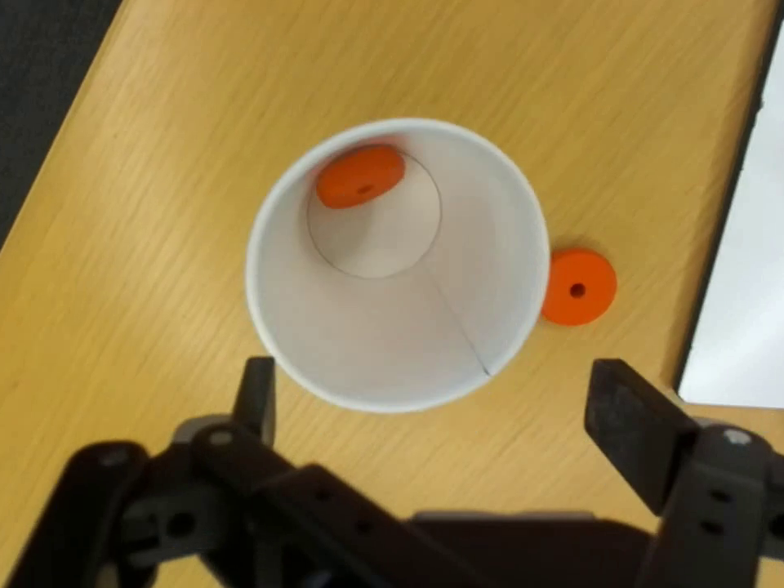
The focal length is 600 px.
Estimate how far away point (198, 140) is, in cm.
26.8
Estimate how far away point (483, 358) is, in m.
0.190
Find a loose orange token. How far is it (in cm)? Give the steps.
Position in the image: (591, 281)
Edge pixels: (574, 326), (588, 249)
Size in pixels = √((588 - 574)² + (326 - 249)²) = 78 px
Actual size ≈ 3.6 cm
Distance from the camera = focal length · actual size / size in pixels = 600 · 3.6 / 78 = 27.7 cm
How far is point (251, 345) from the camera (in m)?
0.299
